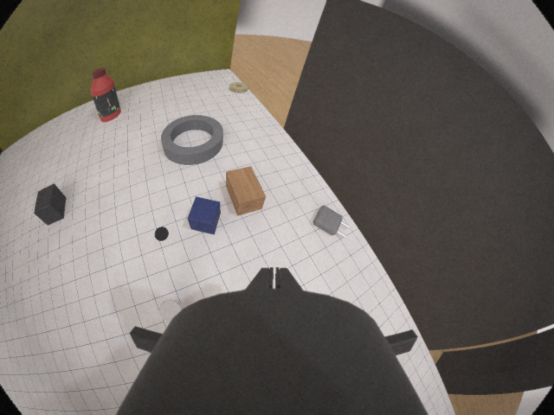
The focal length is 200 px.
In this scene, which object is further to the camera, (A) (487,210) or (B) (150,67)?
(B) (150,67)

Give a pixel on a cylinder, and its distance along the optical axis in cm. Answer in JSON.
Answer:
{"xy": [170, 309], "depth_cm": 15.8}

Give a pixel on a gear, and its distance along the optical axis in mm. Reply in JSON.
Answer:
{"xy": [239, 87], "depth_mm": 447}

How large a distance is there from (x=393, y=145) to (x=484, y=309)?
555 mm

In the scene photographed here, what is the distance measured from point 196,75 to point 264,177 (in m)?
0.423

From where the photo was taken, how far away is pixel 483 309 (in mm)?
308

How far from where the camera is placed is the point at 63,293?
0.149 m

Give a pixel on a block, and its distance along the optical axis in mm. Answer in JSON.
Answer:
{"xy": [244, 190], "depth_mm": 261}

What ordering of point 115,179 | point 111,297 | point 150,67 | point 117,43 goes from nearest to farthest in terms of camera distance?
point 111,297 < point 115,179 < point 117,43 < point 150,67

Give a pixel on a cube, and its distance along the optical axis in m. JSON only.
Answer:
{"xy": [204, 215], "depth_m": 0.231}

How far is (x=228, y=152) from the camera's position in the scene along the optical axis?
1.099 feet

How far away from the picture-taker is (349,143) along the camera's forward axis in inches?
24.64

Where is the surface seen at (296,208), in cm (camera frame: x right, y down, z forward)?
(2.9, 0.2, 30.5)

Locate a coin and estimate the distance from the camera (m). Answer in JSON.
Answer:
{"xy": [161, 233], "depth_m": 0.235}

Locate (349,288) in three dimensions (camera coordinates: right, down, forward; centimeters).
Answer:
(10.0, 11.2, 25.6)

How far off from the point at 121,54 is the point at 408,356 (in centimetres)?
89.0

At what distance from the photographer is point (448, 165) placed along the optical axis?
1.183ft

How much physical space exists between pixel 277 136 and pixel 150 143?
0.245 meters

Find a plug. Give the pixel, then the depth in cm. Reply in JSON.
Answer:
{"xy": [329, 220], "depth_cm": 28.9}

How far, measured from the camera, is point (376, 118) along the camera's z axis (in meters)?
0.498

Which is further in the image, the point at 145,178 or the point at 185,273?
the point at 145,178

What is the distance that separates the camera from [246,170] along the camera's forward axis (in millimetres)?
279

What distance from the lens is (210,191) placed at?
28.8 centimetres
